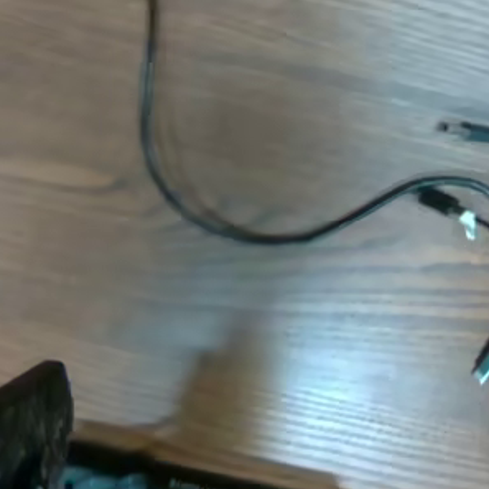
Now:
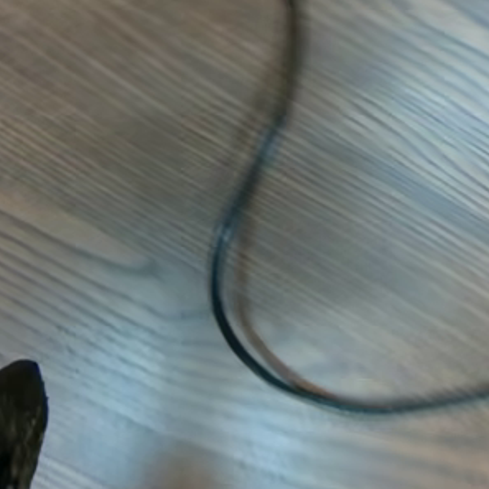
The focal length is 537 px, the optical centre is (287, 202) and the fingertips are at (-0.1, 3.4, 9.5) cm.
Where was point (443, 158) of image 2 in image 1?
[286, 37]
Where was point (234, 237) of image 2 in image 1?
[165, 142]
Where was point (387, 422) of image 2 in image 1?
[318, 244]
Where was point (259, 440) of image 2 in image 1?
[237, 287]
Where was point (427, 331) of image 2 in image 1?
[321, 167]
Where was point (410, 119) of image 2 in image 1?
[252, 17]
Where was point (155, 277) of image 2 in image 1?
[124, 189]
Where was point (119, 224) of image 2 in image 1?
[88, 159]
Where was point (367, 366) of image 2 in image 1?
[291, 207]
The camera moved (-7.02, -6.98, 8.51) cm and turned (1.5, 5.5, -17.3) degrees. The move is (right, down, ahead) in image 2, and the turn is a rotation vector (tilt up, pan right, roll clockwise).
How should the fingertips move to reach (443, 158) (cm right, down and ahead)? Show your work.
Match in image 1: (286, 37)
Lens distortion: small
Without the rotation = (286, 37) rotated by (-1.5, -5.5, 17.3) degrees = (282, 51)
Disparity in x = 282 - 443 = -161 px
Pixels from centre = 282 - 287 = -5 px
Depth = (focal length × move right - pixels from centre × move ahead) / disparity = (537 × (-7.02) - (-5) × 8.51) / (-161) = (-3769.74 - (-42.55)) / (-161) = -3727.19 / (-161) = 23.2 cm
Right of the camera = (x - centre x) × depth / focal length = (443 - 287) × 23.2 / 537 = 6.7 cm
Down from the camera = (y - centre y) × depth / focal length = (158 - 202) × 23.2 / 537 = -1.9 cm
Offset = (right, down, depth) - fingertips = (6.7, -1.9, 23.2) - (-0.1, 3.4, 9.5) = (6.8, -5.3, 13.7) cm
Is that point where the fingertips would close? no
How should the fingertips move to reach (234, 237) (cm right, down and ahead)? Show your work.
Match in image 1: (165, 142)
Lens distortion: small
Without the rotation = (165, 142) rotated by (-1.5, -5.5, 17.3) degrees = (133, 113)
Disparity in y = 113 - 237 = -124 px
Pixels from centre = 113 - 202 = -89 px
Depth = (focal length × move down - pixels from centre × move ahead) / disparity = (537 × (-6.98) - (-89) × 8.51) / (-124) = (-3748.26 - (-757.39)) / (-124) = -2990.87 / (-124) = 24.1 cm
Right of the camera = (x - centre x) × depth / focal length = (234 - 287) × 24.1 / 537 = -2.4 cm
Down from the camera = (y - centre y) × depth / focal length = (237 - 202) × 24.1 / 537 = 1.6 cm
Offset = (right, down, depth) - fingertips = (-2.4, 1.6, 24.1) - (-0.1, 3.4, 9.5) = (-2.3, -1.8, 14.6) cm
Is that point where the fingertips would close? no
